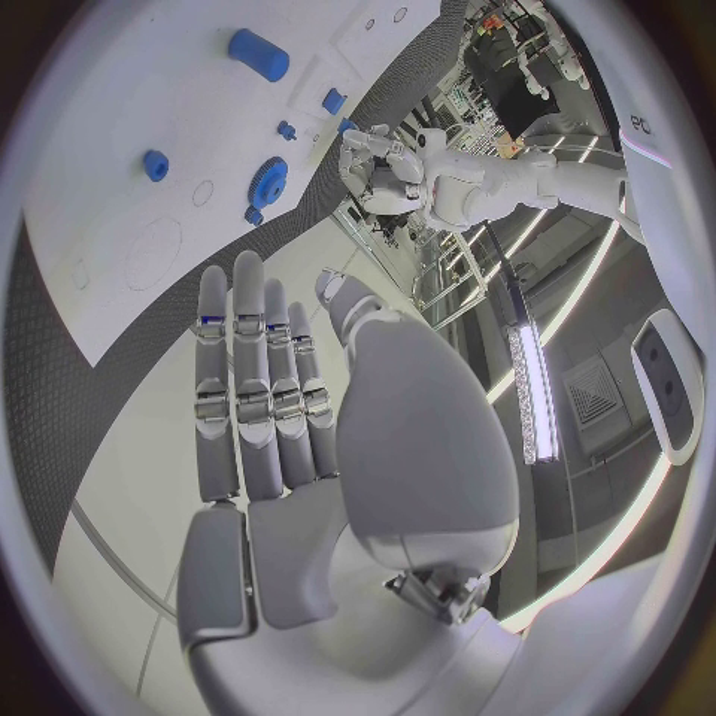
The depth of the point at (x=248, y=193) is 8.1 inches.
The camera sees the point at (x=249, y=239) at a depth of 12.3 inches.
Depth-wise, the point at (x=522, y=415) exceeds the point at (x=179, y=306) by 10.8 inches.
